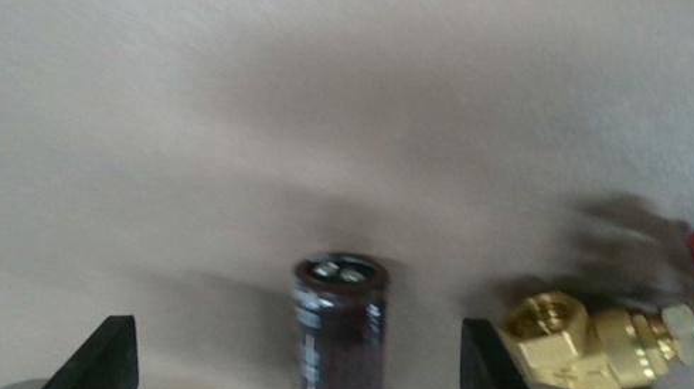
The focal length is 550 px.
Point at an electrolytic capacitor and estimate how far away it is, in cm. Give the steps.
Position in the image: (339, 289)
Edges: (299, 363), (381, 364)
Size in the image = √((381 − 299)² + (364 − 363)²) = 82 px
Physical size ≈ 2.4 cm
Distance from the camera = focal length × physical size / size in the image = 550 × 2.4 / 82 = 16.1 cm
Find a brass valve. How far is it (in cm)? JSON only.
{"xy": [604, 354], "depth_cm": 15.6}
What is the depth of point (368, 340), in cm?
15.9
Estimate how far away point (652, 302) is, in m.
0.178
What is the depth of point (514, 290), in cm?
18.0
